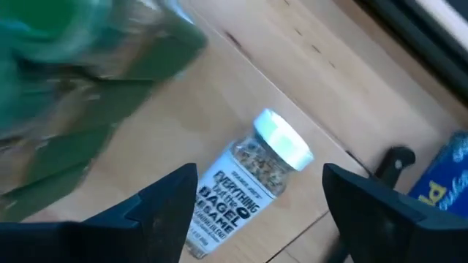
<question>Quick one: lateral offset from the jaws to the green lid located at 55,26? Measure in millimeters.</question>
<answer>65 mm to the left</answer>
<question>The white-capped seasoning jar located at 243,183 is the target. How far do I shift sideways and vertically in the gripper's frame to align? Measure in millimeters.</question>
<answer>8 mm to the left and 25 mm down</answer>
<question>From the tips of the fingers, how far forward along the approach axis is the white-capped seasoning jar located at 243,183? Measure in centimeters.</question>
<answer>About 3.0 cm</answer>
